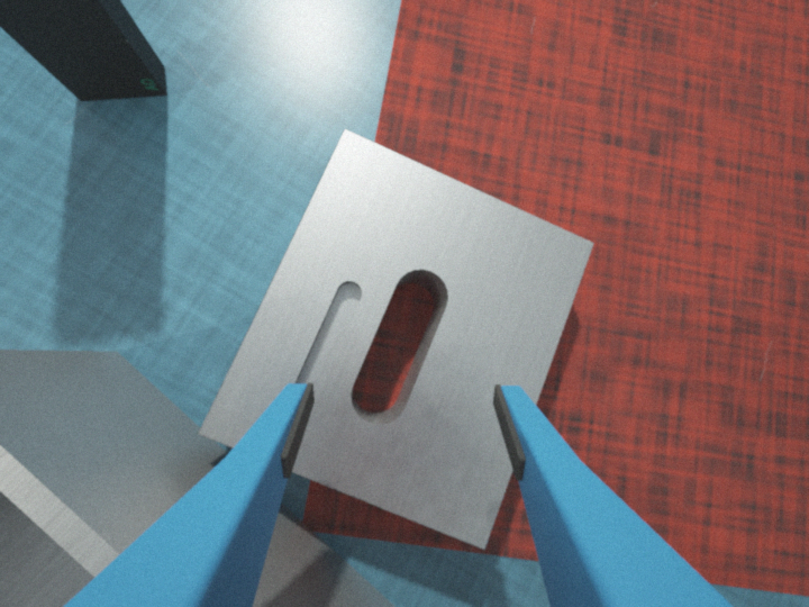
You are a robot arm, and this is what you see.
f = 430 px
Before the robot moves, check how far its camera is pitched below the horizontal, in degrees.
81°
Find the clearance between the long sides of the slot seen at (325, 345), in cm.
1.0cm
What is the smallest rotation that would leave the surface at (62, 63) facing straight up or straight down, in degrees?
90°
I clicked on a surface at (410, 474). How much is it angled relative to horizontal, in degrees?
0°
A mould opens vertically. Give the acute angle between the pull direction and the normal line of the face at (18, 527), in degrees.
0°
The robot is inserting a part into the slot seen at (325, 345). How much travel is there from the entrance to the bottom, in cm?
0.6cm
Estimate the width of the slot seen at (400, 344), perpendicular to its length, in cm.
2.3cm
